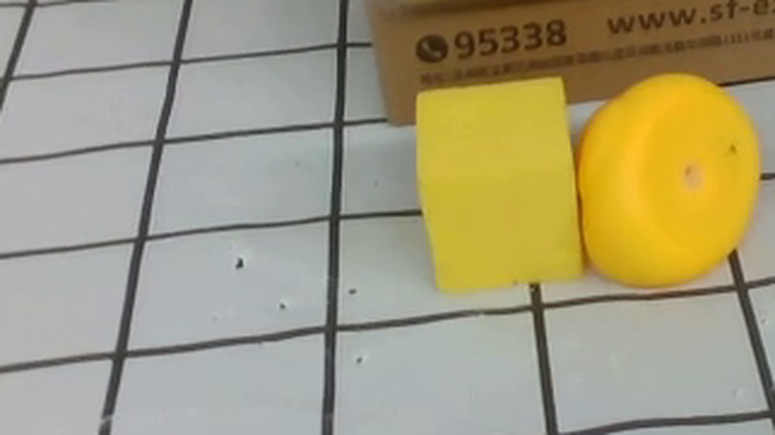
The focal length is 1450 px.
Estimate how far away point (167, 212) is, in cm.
37.6
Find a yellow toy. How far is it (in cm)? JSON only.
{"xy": [497, 145], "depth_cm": 33.1}
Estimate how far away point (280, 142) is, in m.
0.396
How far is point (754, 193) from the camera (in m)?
0.344
